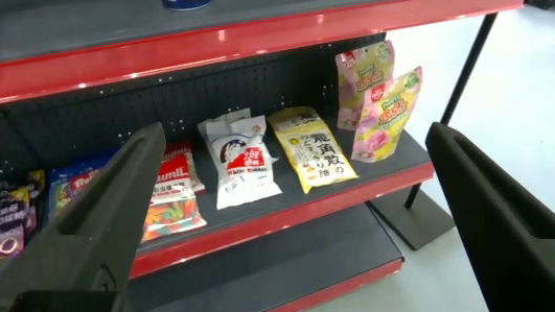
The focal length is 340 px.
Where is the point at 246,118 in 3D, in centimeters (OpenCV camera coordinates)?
(-8.2, -9.7, 88.3)

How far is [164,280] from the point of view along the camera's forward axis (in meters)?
1.08

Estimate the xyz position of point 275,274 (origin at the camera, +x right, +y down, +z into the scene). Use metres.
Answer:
(-0.008, 0.382, 1.105)

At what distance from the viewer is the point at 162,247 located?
664 millimetres

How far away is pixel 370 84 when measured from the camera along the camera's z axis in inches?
33.58

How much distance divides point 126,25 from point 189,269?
34.70 inches

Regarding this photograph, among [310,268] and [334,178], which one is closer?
[334,178]

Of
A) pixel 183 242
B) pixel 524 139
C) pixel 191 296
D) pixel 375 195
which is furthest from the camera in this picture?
pixel 524 139

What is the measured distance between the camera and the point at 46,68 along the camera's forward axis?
13.81 inches

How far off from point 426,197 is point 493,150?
603 millimetres

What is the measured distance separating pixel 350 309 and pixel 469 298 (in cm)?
42.2

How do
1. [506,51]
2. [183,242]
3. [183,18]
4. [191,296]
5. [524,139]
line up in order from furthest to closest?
[506,51]
[524,139]
[191,296]
[183,242]
[183,18]

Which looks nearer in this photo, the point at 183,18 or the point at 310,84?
the point at 183,18

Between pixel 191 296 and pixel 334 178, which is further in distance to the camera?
pixel 191 296

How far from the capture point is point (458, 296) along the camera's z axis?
1215mm

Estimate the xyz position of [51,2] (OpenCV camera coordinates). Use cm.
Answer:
(-31.9, -21.7, 46.3)

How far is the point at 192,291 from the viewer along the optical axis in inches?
41.69

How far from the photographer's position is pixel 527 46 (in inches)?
94.56

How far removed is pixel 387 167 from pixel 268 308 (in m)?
0.56

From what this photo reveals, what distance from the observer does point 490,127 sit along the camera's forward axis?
1928 millimetres

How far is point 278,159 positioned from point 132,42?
509 millimetres

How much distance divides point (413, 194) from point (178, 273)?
972 mm

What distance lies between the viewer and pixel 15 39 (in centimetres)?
38.1
